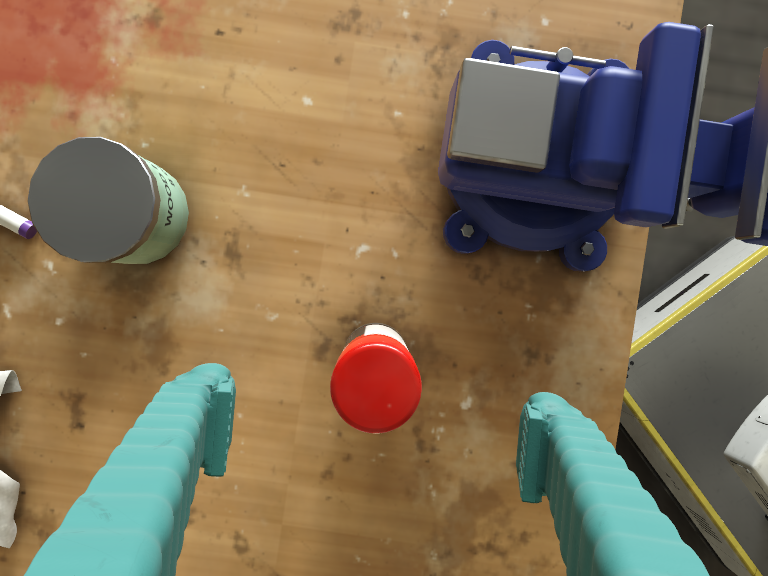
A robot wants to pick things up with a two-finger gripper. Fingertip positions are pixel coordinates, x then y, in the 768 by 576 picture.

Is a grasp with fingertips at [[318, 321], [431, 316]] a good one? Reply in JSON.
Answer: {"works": false, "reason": "slips"}

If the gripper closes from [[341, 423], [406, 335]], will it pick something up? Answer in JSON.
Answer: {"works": true}

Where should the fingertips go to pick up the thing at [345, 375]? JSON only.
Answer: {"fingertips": [[319, 382], [432, 380]]}

